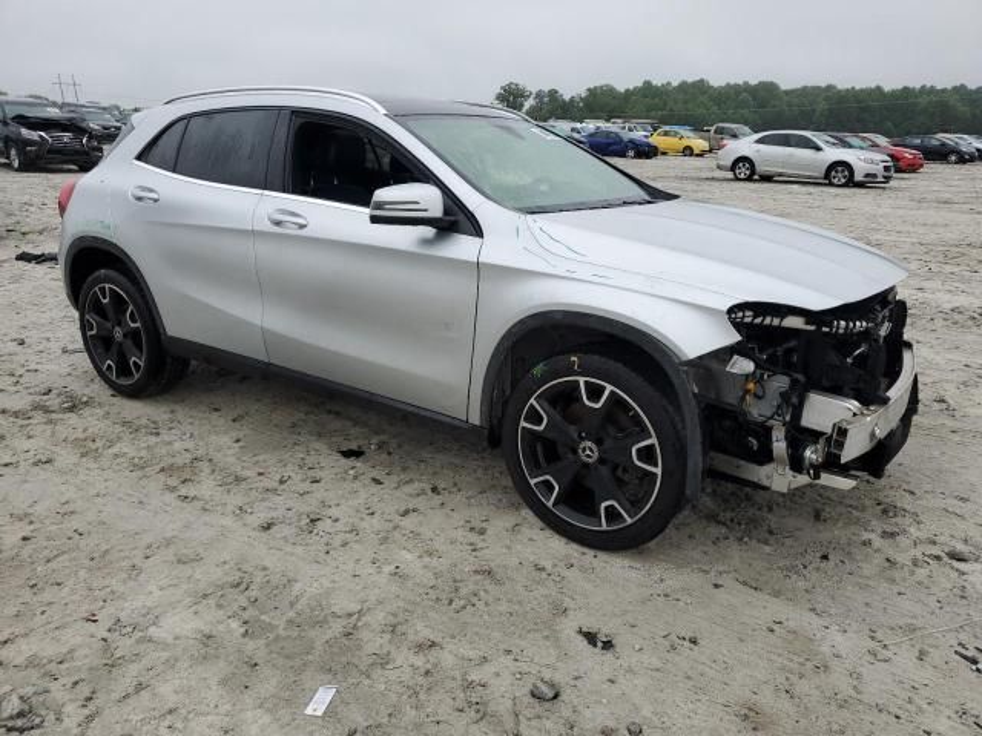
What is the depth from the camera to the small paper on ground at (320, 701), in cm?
242.4
